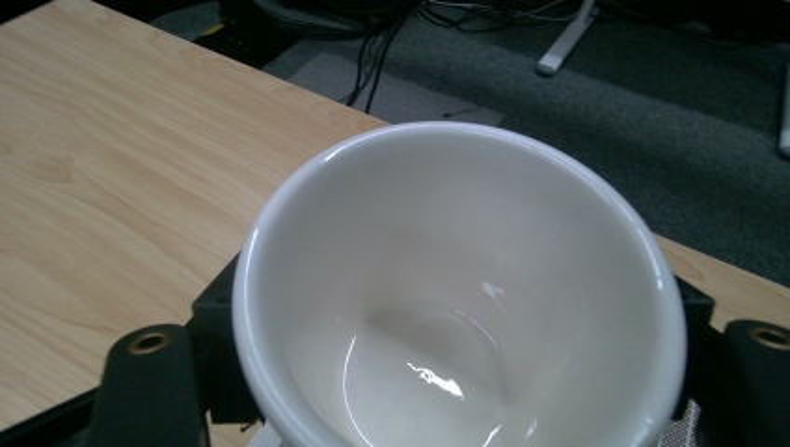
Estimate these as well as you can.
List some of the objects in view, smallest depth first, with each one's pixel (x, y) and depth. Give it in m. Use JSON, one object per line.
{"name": "white metal leg", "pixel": [785, 133], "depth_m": 1.239}
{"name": "white metal leg", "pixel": [552, 60], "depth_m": 1.412}
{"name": "black cable", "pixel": [371, 49], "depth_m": 1.492}

